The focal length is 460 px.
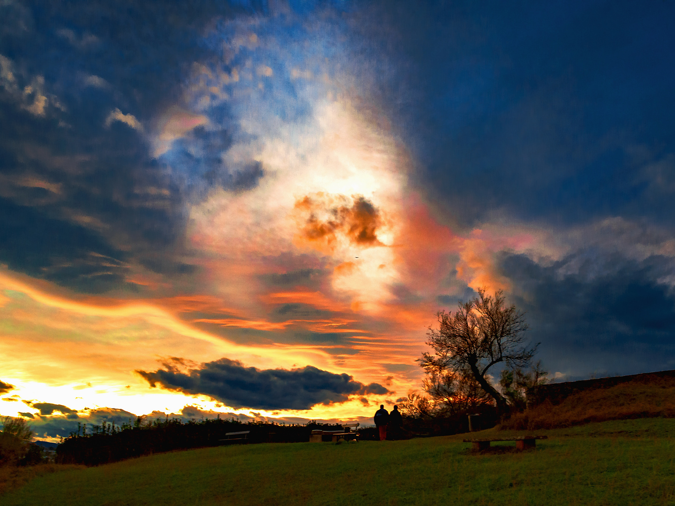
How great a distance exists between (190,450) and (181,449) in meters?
4.27

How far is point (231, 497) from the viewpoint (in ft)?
41.4

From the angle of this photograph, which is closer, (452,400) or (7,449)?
(7,449)

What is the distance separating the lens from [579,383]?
3105cm

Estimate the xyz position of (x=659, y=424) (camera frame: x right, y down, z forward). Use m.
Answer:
(13.85, 7.42, 19.60)

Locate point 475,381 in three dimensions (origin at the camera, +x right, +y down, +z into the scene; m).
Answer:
(12.52, 11.67, 41.50)

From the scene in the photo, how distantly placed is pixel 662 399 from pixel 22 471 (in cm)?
3249

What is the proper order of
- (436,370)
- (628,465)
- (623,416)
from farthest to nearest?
(436,370), (623,416), (628,465)

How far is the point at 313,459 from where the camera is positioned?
62.0ft

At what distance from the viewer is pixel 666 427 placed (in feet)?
61.7

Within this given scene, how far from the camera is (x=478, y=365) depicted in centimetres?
3839

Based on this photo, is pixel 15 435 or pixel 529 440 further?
pixel 15 435

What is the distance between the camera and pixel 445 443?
2108cm

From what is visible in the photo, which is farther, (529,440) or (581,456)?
(529,440)

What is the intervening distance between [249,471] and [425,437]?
18178 millimetres

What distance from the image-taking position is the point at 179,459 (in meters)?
24.0

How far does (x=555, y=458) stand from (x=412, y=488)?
483cm

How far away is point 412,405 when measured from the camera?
1816 inches

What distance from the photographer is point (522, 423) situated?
84.7 ft

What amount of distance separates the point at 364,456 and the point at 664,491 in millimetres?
11607

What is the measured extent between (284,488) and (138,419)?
103ft

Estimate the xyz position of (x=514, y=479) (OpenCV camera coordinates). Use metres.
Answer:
(4.30, 5.52, 11.11)

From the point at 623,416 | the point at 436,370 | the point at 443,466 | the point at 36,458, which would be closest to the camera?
the point at 443,466
